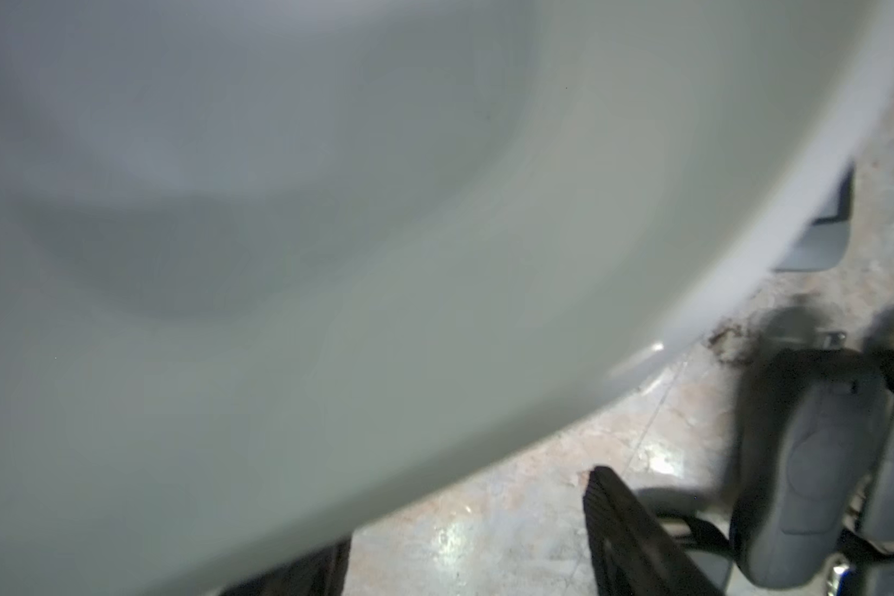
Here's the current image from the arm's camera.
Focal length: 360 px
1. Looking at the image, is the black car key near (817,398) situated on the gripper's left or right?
right
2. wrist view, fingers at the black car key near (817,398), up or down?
up
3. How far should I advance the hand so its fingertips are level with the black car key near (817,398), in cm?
1.2
